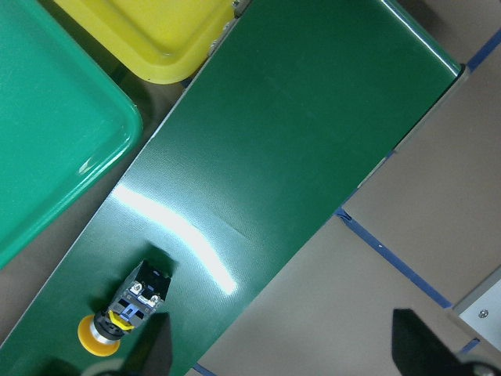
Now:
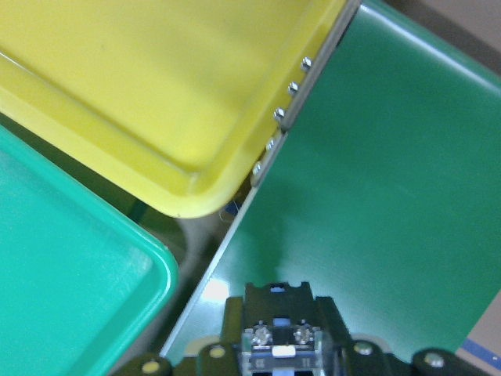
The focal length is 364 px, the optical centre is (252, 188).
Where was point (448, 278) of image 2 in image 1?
[337, 153]
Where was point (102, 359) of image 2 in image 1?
[72, 189]
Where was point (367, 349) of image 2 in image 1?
on the gripper
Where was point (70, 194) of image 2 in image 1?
[64, 45]
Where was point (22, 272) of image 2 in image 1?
[13, 112]
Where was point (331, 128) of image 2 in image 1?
[271, 21]
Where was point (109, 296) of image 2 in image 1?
[83, 145]
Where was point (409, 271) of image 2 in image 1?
[310, 142]
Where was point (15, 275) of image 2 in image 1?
[7, 113]
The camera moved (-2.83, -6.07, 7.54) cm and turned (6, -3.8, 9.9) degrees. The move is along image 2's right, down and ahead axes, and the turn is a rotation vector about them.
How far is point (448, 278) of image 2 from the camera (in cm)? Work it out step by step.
Match in image 1: (337, 153)
Lens distortion: small
With the camera's turn undone = (337, 153) rotated by (-6, 3.8, -9.9) degrees = (358, 174)
Shift in y = 174 - 278 = -104 px
Pixels from centre = 174 - 188 = -14 px
Depth = (focal length × move down - pixels from centre × move ahead) / shift = (364 × (-6.07) - (-14) × 7.54) / (-104) = (-2209.48 - (-105.56)) / (-104) = -2103.92 / (-104) = 20.2 cm
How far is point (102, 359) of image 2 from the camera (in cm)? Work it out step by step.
Match in image 1: (72, 189)
Lens distortion: small
With the camera's turn undone = (72, 189) rotated by (-6, 3.8, -9.9) degrees = (105, 255)
Shift in y = 255 - 359 = -104 px
Pixels from centre = 255 - 188 = 67 px
Depth = (focal length × move down - pixels from centre × move ahead) / shift = (364 × (-6.07) - 67 × 7.54) / (-104) = (-2209.48 - 505.18) / (-104) = -2714.66 / (-104) = 26.1 cm
